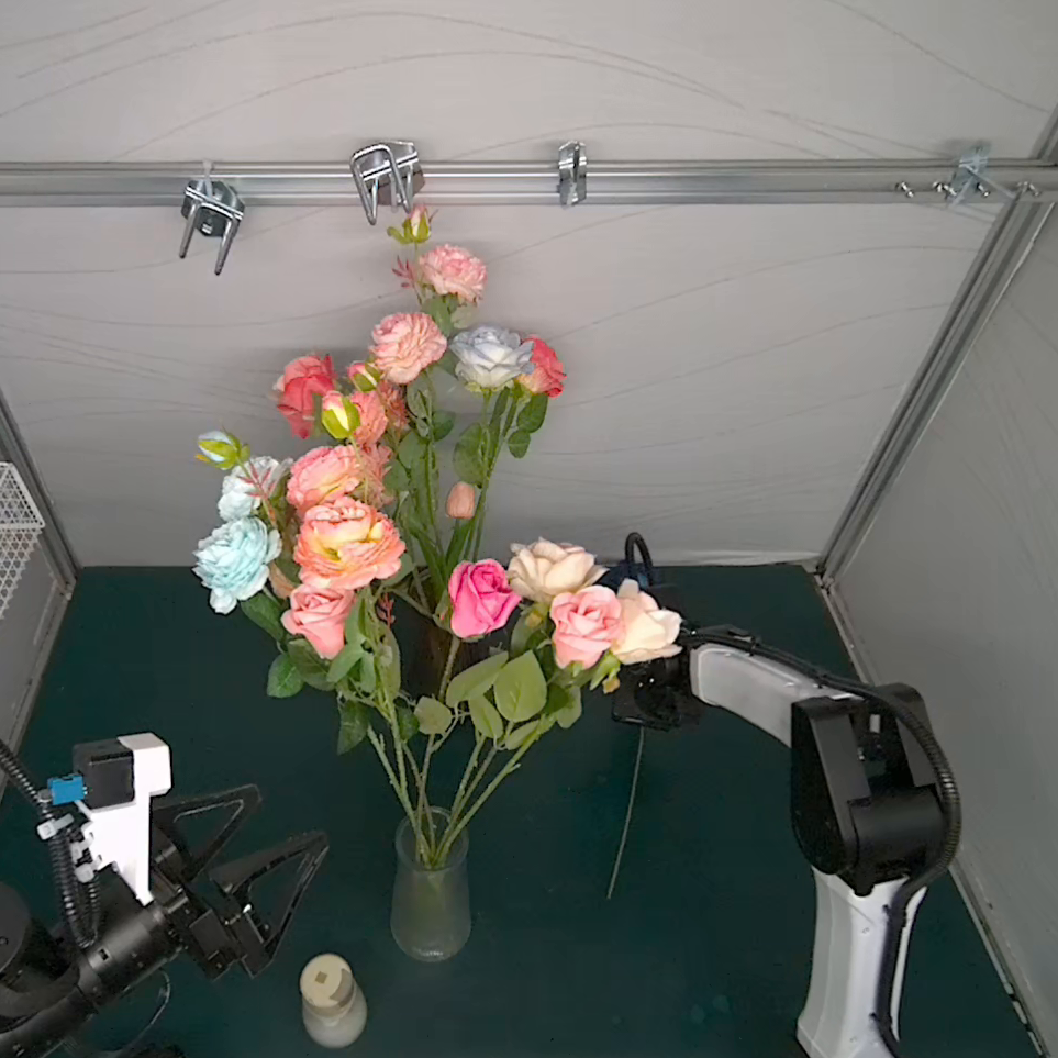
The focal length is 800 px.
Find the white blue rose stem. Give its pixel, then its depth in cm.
(488, 358), 77.4 cm
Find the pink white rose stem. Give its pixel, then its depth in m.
(587, 621), 0.591 m
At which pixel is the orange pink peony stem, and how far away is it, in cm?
(344, 545), 55.9 cm
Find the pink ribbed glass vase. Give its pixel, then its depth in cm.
(446, 656), 63.7 cm
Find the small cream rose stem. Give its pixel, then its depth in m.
(542, 568), 0.650 m
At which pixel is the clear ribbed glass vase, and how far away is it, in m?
(430, 920), 0.887 m
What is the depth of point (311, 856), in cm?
49.8
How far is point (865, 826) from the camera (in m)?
0.564
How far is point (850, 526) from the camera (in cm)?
119.9
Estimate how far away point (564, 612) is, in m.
0.594
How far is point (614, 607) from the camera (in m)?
0.611
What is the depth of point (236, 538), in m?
0.602
